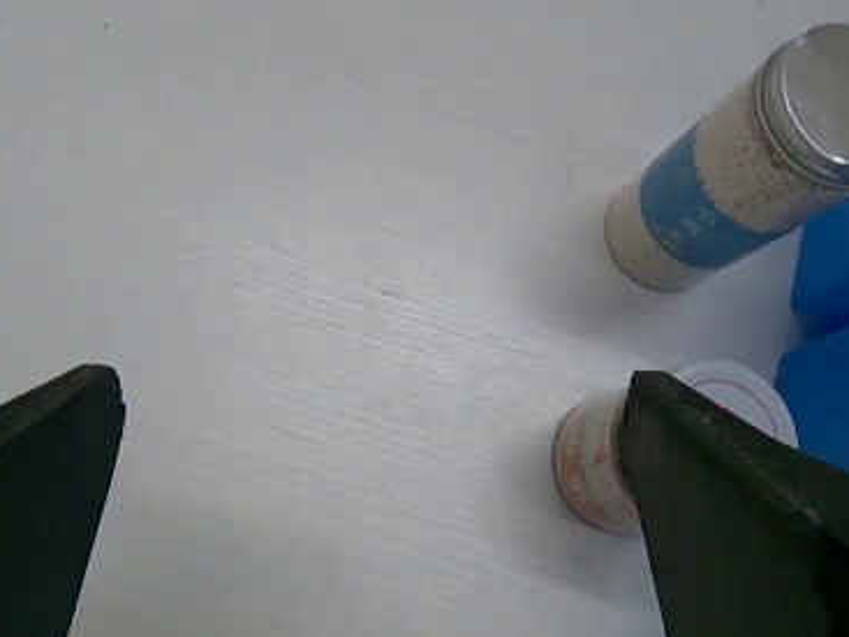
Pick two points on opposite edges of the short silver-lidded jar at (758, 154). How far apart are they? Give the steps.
Actual size ≈ 5.4 cm
Edge pixels: (726, 98), (797, 223)
Size in pixels = sqrt((797 - 726)^2 + (223 - 98)^2) = 144 px
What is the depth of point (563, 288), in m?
0.432
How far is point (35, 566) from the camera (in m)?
0.118
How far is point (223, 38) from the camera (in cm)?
43.6
